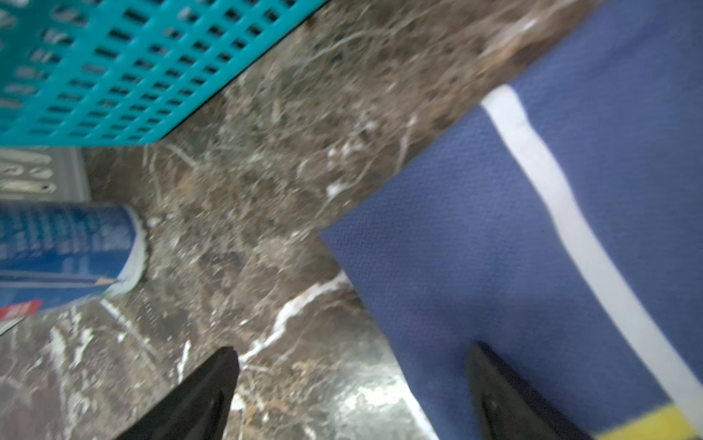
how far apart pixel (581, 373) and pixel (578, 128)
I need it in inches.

About 3.0 in.

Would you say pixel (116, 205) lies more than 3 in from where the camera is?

yes

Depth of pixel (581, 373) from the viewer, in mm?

82 mm, roughly.

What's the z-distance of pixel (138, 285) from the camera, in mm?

About 192 mm.

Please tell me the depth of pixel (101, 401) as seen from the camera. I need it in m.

Roughly 0.215 m from the viewpoint.

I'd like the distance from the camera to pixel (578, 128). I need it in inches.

3.3 in.

